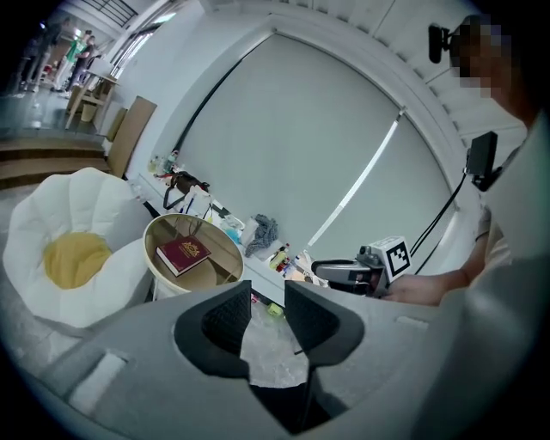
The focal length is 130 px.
What's the range from the camera to the book at [182, 253]?
A) 51.2 cm
B) 162.9 cm
C) 91.3 cm
D) 290.6 cm
A) 51.2 cm
Would you say the point at [351, 231] is behind the point at [235, 271], depth-wise, from the camera's view?
A) No
B) Yes
B) Yes
What's the 3D distance the book at [182, 253] to the point at [315, 174]?
A) 58.0 cm
B) 111.8 cm
B) 111.8 cm
Give an estimate of the distance between the point at [283, 130] and the point at [351, 231].
A) 114.3 cm
B) 985.4 cm
C) 234.3 cm
D) 480.5 cm
A) 114.3 cm
How far is the point at [350, 264] from where the picture was taken?
A) 45.3 cm
B) 5.9 cm
C) 11.6 cm
D) 22.9 cm
D) 22.9 cm
